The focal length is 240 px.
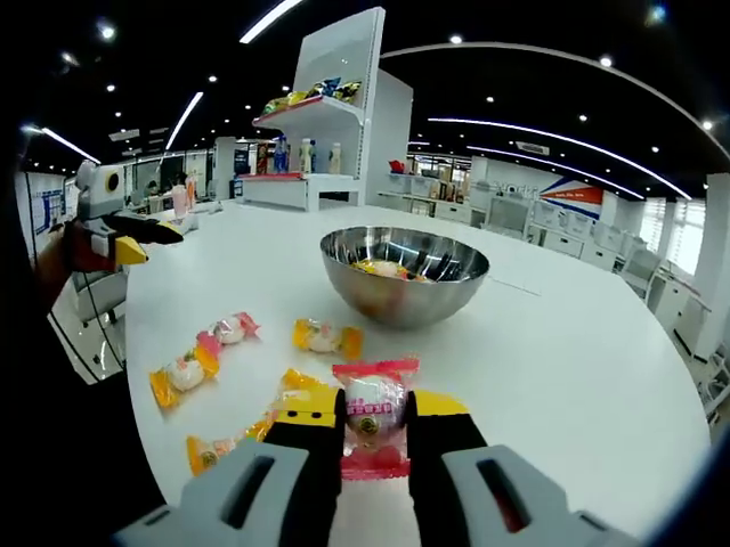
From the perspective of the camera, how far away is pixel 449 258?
1.039 feet

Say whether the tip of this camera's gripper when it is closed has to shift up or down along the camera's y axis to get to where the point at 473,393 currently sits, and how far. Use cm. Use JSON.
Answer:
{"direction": "down", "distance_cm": 5.4}

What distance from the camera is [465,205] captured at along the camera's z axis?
2235 mm

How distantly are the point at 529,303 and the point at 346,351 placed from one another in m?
0.34

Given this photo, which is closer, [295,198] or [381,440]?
[381,440]

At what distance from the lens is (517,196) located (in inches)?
73.79

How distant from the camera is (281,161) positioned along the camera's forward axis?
3.579ft

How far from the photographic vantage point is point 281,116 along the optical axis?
3.394 feet

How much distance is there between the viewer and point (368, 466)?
0.08 meters

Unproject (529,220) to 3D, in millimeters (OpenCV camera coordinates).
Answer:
(1438, -507, 1875)

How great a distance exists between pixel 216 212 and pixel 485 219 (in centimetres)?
221.7

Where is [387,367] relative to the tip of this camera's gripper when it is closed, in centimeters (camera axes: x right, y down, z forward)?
(-0.5, -0.4, -0.2)

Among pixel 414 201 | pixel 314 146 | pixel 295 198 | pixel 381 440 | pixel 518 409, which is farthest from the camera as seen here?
pixel 414 201

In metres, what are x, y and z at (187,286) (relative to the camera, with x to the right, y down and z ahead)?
(-0.314, 0.020, 0.312)

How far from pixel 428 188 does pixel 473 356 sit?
8.304ft

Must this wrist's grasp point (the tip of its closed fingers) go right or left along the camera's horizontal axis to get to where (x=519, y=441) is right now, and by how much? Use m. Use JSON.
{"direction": "right", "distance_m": 0.106}

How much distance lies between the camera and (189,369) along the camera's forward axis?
0.493 feet

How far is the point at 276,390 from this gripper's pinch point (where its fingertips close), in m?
0.12

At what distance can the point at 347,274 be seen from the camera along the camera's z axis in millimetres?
213

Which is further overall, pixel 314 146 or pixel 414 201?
pixel 414 201

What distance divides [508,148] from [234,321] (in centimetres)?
702.1

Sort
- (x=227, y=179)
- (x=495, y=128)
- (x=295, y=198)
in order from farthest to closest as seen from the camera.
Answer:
(x=227, y=179)
(x=495, y=128)
(x=295, y=198)

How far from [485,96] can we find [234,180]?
7.27 meters

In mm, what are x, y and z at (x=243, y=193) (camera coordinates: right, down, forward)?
(-859, -532, 1334)

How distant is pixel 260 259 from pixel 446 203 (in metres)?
2.25

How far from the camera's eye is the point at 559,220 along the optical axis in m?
1.72
